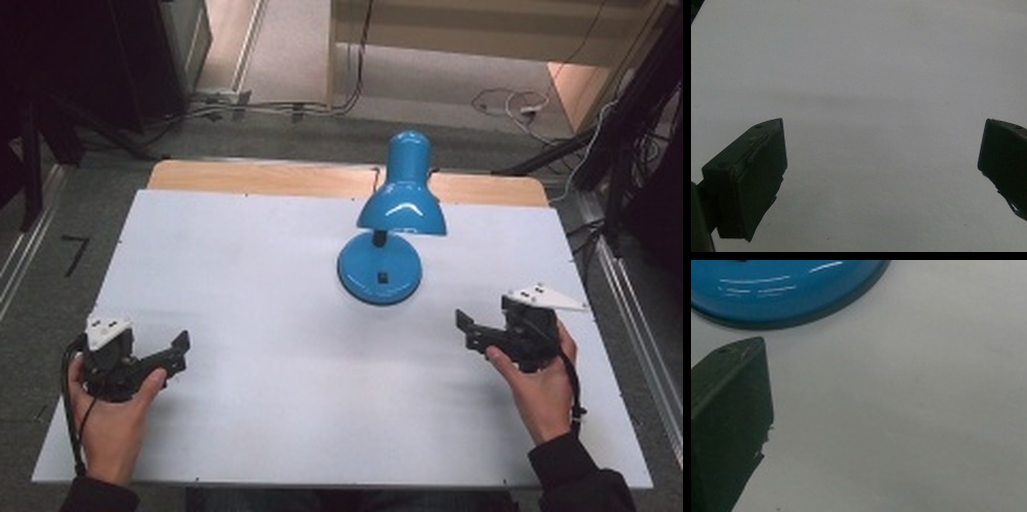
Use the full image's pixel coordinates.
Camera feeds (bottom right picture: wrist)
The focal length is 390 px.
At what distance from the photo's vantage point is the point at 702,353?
0.21 metres

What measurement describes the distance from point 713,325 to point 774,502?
11.0 centimetres

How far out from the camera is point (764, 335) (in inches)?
8.48

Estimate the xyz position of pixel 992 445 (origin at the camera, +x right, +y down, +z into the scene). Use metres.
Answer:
(0.058, 0.026, 0.167)

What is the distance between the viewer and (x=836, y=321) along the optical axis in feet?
0.70

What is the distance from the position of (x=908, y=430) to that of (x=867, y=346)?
5.2cm

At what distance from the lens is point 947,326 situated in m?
0.20

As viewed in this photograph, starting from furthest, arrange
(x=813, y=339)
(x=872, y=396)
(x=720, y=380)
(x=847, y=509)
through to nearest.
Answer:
(x=813, y=339), (x=872, y=396), (x=847, y=509), (x=720, y=380)

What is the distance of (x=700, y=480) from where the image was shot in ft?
0.23

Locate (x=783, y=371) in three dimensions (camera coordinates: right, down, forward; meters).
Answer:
(-0.038, -0.008, 0.202)

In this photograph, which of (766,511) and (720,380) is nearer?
(720,380)

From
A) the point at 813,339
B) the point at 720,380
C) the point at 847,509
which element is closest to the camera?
the point at 720,380

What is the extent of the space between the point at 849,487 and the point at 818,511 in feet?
0.05

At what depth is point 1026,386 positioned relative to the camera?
0.586 ft

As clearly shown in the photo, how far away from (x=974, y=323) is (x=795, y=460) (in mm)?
114

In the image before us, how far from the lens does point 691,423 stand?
2.69 inches

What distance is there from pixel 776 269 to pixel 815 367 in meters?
0.06

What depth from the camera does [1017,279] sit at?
213mm

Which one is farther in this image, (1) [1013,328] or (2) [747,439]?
(1) [1013,328]

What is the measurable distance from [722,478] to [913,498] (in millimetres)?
100

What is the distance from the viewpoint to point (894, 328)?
0.21m

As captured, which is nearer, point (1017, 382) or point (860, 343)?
point (1017, 382)

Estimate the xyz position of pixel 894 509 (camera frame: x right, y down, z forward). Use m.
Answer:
(0.015, 0.050, 0.160)
